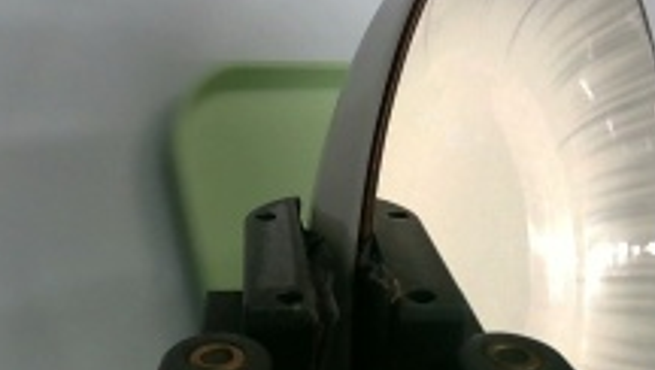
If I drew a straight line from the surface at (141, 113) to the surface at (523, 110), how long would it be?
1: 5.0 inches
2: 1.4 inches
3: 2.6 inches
1: 5.0 inches

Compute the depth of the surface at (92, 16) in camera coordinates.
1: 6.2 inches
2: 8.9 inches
2: 8.9 inches

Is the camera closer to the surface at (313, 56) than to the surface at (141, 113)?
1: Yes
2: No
2: No

